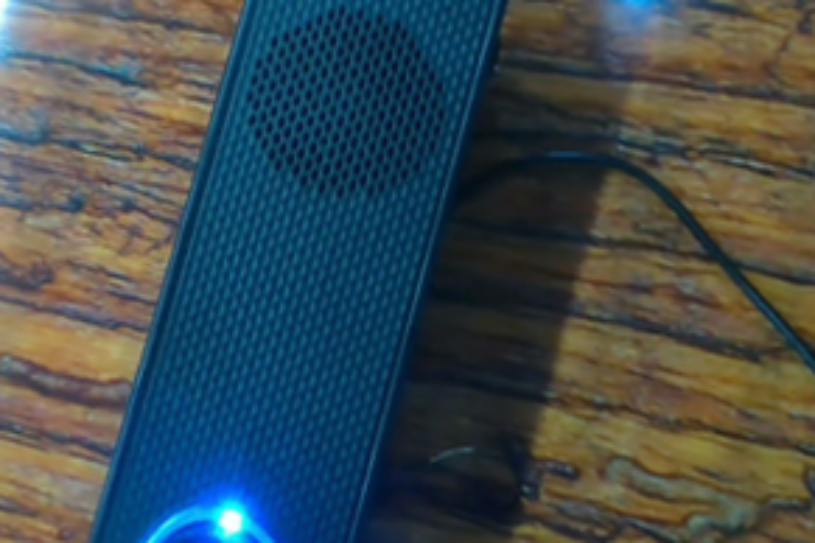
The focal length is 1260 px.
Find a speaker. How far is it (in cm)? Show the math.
Pixel: (365, 46)
Endpoints: (181, 225), (424, 294)
Apparent span = sqrt((424 - 181)^2 + (294 - 225)^2) = 253 px
Physical span: about 5.7 cm
Distance = focal length * physical span / apparent span = 1260 * 5.7 / 253 = 28.4 cm
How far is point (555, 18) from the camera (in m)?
0.342
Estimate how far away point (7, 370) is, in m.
0.357
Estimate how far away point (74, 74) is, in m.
0.365
